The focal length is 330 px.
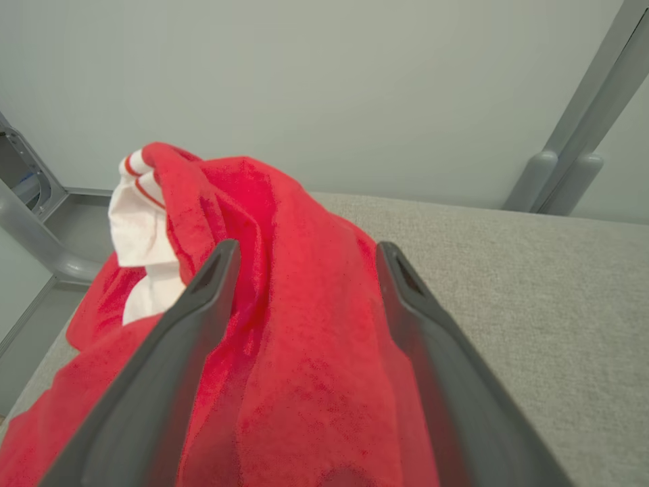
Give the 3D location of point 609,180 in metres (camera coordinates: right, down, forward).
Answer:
(0.451, -0.100, 0.543)

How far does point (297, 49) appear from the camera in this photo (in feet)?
1.408

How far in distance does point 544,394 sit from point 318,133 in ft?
1.477

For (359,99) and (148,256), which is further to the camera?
(359,99)

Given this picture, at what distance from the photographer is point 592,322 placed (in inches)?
7.98

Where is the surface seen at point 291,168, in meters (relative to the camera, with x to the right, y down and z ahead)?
(-0.060, -0.134, 0.580)

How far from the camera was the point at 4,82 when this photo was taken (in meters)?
0.491

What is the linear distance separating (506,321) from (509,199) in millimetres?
458

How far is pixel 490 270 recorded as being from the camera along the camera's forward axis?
229 mm

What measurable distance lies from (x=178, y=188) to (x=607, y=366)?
23.3cm

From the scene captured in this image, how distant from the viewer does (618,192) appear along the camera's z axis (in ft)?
1.822

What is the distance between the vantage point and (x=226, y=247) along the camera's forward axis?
0.098m

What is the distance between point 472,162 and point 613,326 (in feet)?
1.280

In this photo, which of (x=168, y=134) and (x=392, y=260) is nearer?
(x=392, y=260)

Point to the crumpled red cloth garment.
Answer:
(297, 379)

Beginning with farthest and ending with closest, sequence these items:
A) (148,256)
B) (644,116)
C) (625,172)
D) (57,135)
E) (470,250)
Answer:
(57,135) > (625,172) > (644,116) > (470,250) > (148,256)

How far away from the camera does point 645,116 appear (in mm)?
458

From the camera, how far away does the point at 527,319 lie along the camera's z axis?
203 mm
